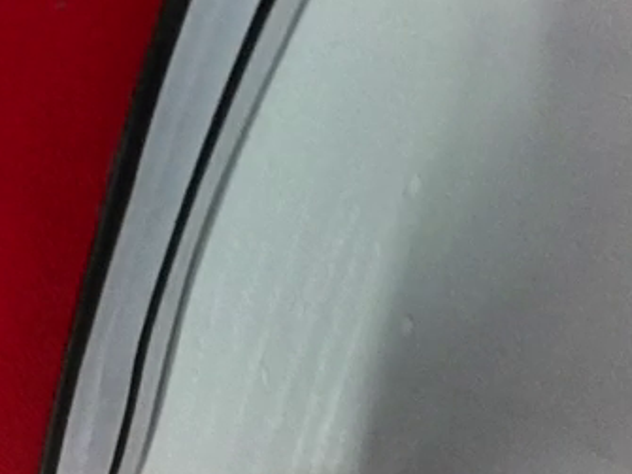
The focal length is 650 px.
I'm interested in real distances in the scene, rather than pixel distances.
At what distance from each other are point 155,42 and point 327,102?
0.031 meters

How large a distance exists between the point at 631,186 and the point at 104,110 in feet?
0.235

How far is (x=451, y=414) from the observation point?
97 millimetres

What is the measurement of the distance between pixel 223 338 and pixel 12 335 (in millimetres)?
39

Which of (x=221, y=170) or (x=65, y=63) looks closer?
(x=65, y=63)

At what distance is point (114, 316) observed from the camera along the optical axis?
10.0cm

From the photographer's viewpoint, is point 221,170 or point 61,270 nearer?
point 61,270

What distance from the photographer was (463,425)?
96mm

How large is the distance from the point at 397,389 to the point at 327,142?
1.61 inches

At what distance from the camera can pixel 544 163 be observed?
8.7cm

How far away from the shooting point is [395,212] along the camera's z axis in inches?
3.88

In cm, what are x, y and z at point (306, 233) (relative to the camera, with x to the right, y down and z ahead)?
(-0.2, -0.1, 10.6)

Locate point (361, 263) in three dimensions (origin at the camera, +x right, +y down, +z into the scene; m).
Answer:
(0.007, 0.004, 0.102)

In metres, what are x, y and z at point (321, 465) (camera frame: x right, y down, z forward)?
(0.001, 0.040, 0.110)

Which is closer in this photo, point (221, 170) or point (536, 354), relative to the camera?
point (536, 354)

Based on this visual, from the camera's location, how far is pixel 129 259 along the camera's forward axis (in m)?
0.097

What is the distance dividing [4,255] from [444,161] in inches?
2.55

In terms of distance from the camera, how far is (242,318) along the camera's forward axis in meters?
0.114

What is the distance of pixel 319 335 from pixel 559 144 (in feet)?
0.161

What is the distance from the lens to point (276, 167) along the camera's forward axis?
107 millimetres

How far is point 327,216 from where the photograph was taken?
10.4 centimetres
